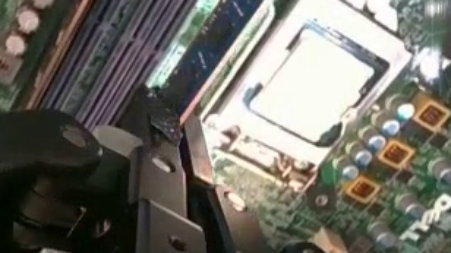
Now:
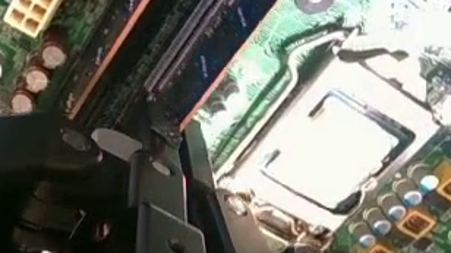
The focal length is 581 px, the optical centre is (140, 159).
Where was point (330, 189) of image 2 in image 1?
[312, 122]
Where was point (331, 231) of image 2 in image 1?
[316, 166]
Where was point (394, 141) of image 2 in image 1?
[370, 71]
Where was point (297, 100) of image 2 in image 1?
[275, 33]
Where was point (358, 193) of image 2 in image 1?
[339, 125]
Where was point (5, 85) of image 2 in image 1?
out of view
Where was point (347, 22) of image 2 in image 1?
out of view
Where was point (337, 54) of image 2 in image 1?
out of view
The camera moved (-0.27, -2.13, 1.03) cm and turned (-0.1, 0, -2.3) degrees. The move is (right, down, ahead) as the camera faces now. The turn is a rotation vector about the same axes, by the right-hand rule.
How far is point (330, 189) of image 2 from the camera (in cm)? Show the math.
Match in image 1: (312, 122)
Lens distortion: small
Without the rotation = (312, 122) rotated by (0.1, 0, 2.3) degrees = (313, 128)
Shift in y = 128 - 189 = -61 px
Pixels from centre = 128 - 159 = -31 px
Depth = (focal length * move down - pixels from centre * move ahead) / shift = (581 * (-2.13) - (-31) * 1.03) / (-61) = (-1237.53 - (-31.93)) / (-61) = -1205.6 / (-61) = 19.8 cm
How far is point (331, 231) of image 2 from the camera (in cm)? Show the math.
Match in image 1: (316, 166)
Lens distortion: small
Without the rotation = (316, 166) rotated by (0.1, 0, 2.3) degrees = (316, 172)
Shift in y = 172 - 231 = -59 px
Pixels from centre = 172 - 159 = 13 px
Depth = (focal length * move down - pixels from centre * move ahead) / shift = (581 * (-2.13) - 13 * 1.03) / (-59) = (-1237.53 - 13.39) / (-59) = -1250.92 / (-59) = 21.2 cm
